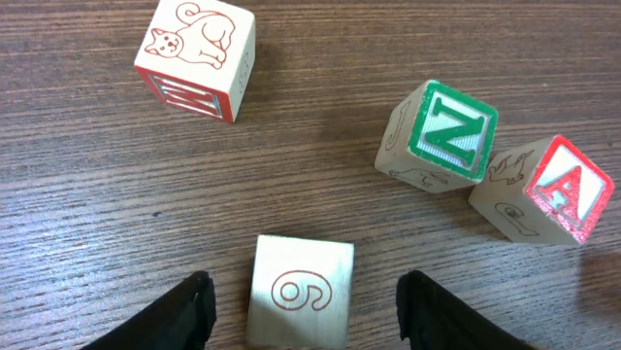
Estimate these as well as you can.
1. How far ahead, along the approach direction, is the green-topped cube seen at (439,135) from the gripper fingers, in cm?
Around 3.4 centimeters forward.
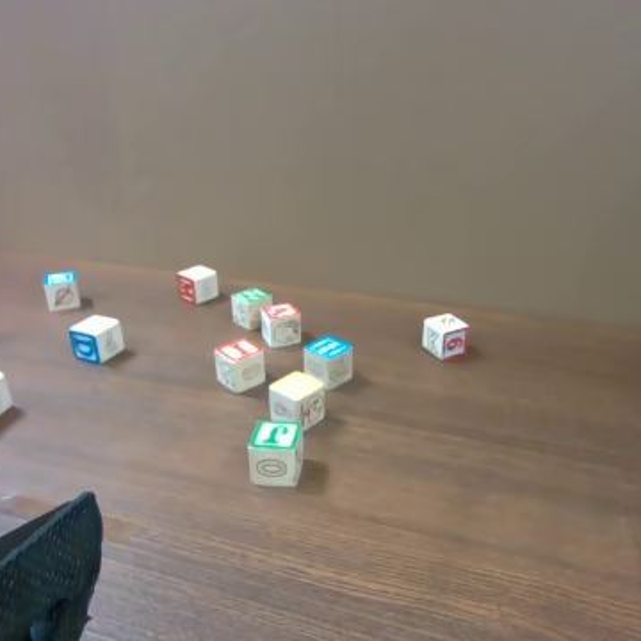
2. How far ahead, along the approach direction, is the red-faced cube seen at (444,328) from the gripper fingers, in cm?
Around 39.6 centimeters forward.
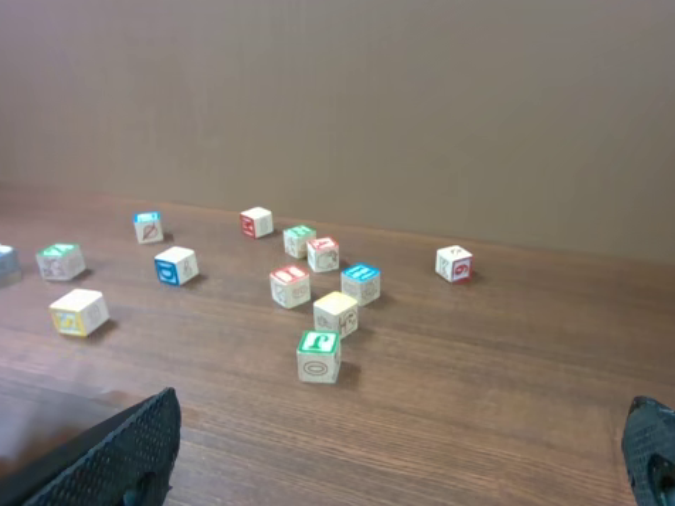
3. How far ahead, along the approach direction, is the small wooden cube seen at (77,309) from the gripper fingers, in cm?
Around 26.9 centimeters forward.
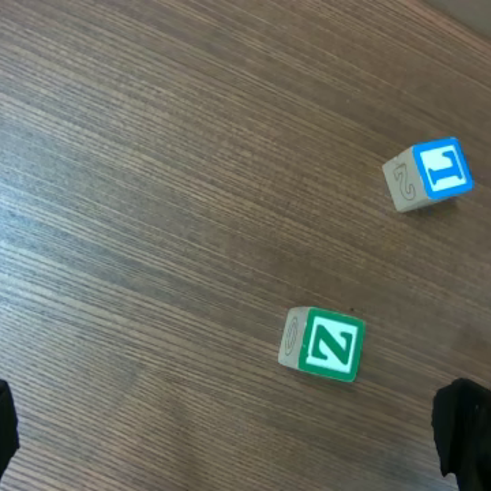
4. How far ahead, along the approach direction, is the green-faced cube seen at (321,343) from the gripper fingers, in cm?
Around 9.6 centimeters forward.
